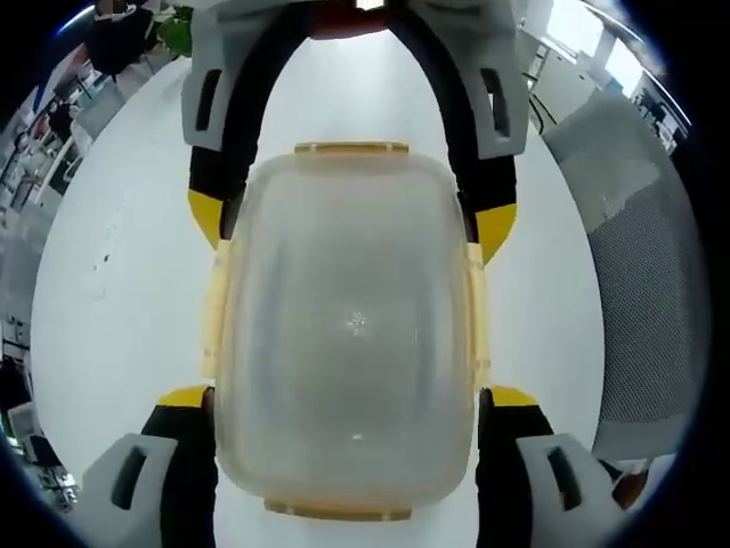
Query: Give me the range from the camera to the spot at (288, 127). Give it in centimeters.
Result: 22.2
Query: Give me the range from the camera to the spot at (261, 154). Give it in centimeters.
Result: 21.0
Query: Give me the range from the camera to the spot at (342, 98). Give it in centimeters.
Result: 23.7
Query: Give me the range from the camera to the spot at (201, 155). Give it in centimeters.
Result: 7.7
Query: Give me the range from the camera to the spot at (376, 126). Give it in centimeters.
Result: 21.8
